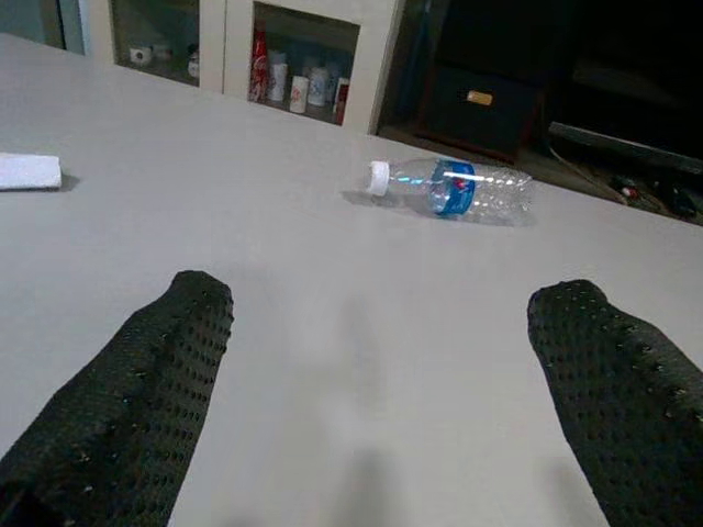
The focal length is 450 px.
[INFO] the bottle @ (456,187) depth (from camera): 15.6 in
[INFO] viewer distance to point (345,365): 8.8 in
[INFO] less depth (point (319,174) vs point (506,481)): point (506,481)
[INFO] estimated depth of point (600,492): 3.0 in
